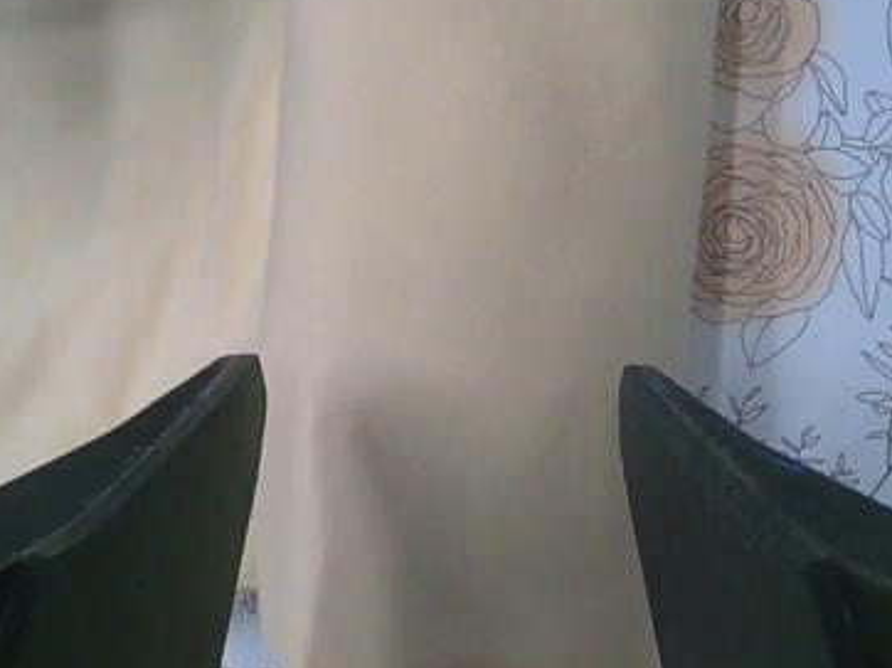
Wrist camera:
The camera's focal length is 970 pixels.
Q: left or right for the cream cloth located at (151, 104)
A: left
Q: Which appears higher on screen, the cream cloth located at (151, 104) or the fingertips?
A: the cream cloth located at (151, 104)
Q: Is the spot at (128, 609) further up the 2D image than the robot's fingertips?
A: no
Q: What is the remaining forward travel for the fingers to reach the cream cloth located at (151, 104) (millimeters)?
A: ~105 mm
